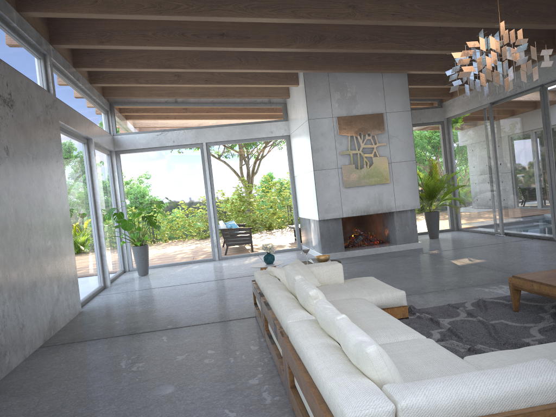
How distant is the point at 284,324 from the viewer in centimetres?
317

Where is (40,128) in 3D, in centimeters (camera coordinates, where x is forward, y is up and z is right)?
(591, 98, -291)

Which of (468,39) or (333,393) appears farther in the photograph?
(468,39)

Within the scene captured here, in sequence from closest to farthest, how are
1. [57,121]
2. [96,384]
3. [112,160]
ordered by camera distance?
[96,384]
[57,121]
[112,160]

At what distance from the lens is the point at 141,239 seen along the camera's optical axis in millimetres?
9573

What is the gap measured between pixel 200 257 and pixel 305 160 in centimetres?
335

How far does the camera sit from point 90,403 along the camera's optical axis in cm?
342

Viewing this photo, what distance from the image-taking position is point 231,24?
7.07m

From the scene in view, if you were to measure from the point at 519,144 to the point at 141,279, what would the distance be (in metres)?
7.68

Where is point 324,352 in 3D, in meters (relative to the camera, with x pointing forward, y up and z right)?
(2.38, -0.71, 0.23)

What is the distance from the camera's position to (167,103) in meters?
10.8

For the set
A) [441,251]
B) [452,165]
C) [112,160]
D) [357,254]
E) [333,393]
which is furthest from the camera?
[452,165]

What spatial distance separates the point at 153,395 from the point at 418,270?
475cm

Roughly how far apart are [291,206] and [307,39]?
15.4ft

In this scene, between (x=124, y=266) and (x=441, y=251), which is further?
(x=124, y=266)

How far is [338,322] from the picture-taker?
8.00 ft

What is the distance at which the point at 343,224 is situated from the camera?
11.3 m

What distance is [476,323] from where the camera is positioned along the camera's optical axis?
4.26 m

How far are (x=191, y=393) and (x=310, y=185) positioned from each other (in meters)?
6.50

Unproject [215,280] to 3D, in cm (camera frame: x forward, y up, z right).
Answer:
(819, -122, -106)

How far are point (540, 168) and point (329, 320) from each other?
770cm

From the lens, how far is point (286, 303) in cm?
350

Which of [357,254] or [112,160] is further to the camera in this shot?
[112,160]
